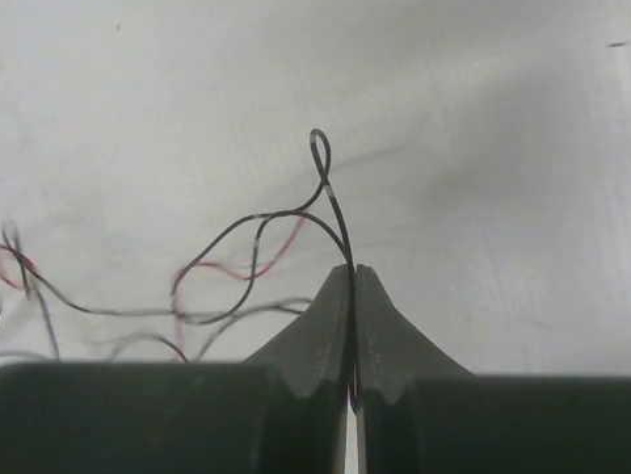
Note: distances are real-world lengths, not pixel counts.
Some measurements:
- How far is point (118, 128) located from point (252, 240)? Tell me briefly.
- Straight line: 9.3 centimeters.
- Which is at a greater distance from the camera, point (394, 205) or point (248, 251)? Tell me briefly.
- My answer is point (248, 251).
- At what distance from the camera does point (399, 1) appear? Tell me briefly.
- Depth: 20.3 centimeters.
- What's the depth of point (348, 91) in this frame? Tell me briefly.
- It's 22.1 centimeters away.
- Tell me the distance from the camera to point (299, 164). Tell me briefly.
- Depth: 23.9 centimeters.
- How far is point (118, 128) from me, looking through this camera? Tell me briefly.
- It's roughly 27.2 centimeters from the lens.
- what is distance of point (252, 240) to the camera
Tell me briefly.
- Its depth is about 26.0 centimeters.
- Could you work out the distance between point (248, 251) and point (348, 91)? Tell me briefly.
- 9.6 centimeters or so.
